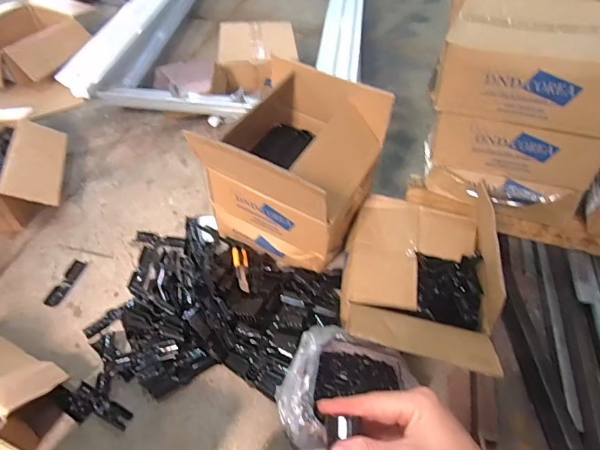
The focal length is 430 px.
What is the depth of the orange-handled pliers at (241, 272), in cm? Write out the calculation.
Edge pixels: (238, 247), (243, 292)
Actual size across the line of sight ~ 10.4 cm
Apparent size = sqrt((243 - 238)**2 + (292 - 247)**2) = 45 px
Depth = focal length * actual size / apparent size = 430 * 10.4 / 45 = 99.4 cm
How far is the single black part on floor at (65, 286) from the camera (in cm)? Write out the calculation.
Edge pixels: (83, 261), (48, 306)
Actual size across the line of sight ~ 13.7 cm
Apparent size = sqrt((83 - 48)**2 + (306 - 261)**2) = 57 px
Depth = focal length * actual size / apparent size = 430 * 13.7 / 57 = 103.4 cm
